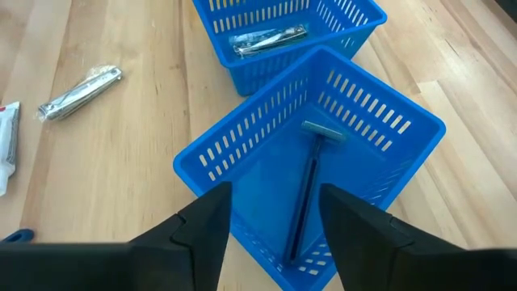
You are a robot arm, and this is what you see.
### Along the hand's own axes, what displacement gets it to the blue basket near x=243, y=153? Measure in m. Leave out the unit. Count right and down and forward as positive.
(-0.021, 0.026, 0.105)

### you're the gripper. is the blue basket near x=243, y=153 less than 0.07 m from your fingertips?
no

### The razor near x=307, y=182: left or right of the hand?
right

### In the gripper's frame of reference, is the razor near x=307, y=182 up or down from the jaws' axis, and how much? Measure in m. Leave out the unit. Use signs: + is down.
0.045

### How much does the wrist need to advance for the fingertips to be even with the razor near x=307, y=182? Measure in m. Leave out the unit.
0.091

